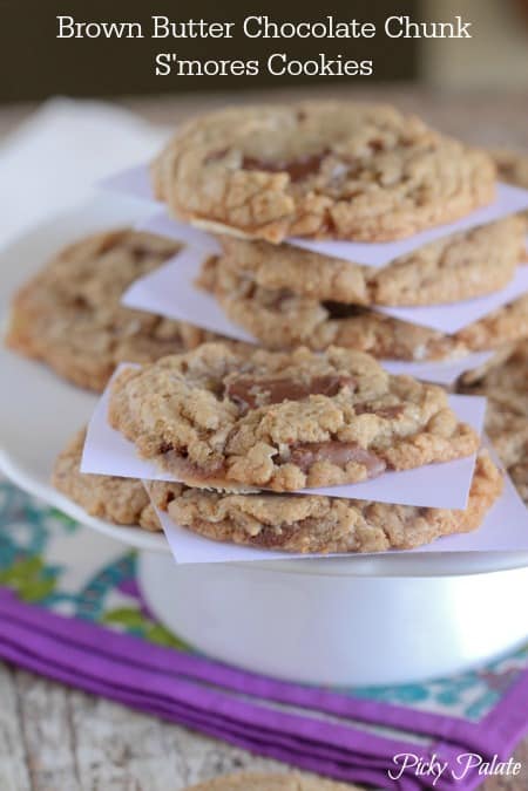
spatial distance point (398,336) to the melted chocolate chunk at (284,389): 6 cm
depth to the melted chocolate chunk at (284,389): 45 cm
lens-to-chocolate chunk cookie at (282,417) distance: 43 cm
estimated 3D distance, the chocolate chunk cookie at (282,417) to point (502,388): 9 cm
real distance point (432,290) to point (158,534): 10 cm
viewer distance to point (158,534): 45 cm
point (502,388) camera distance: 50 cm
